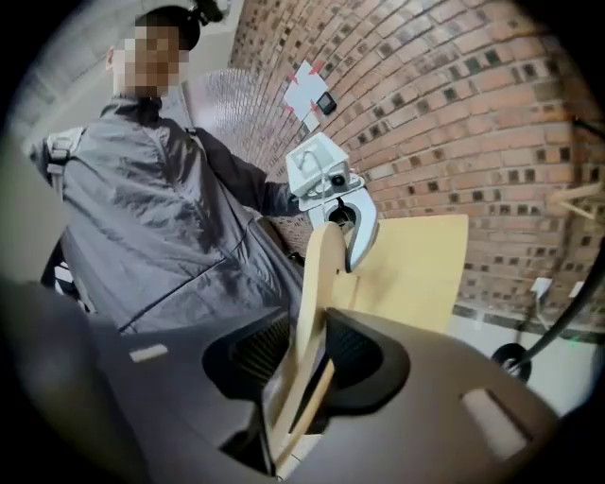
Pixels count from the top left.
(1) i need the depth for pixel (280, 141)
[centimeters] Just the number.
Solution: 96.9
(2) which is nearer, pixel (378, 155) or pixel (433, 222)
Solution: pixel (433, 222)
(3) Pixel (358, 163) vs pixel (270, 121), which is nearer the lens?
Solution: pixel (358, 163)
(4) Estimate the real-world distance between pixel (378, 155) and pixel (270, 121). [centimeters] Just the number.
Solution: 84.5
(5) closer one? pixel (361, 269) / pixel (395, 199)
Solution: pixel (361, 269)
(6) how far is pixel (395, 199) from pixel (358, 163) in real life
[centimeters] Just the number.
Solution: 25.5
